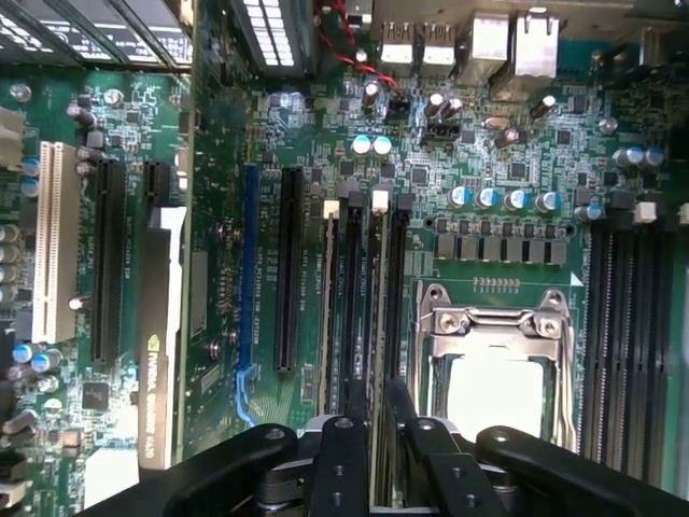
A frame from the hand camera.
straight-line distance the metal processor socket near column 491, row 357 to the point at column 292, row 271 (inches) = 4
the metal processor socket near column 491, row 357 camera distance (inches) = 8
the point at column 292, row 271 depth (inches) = 8
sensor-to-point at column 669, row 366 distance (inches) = 8
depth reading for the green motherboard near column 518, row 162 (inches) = 8
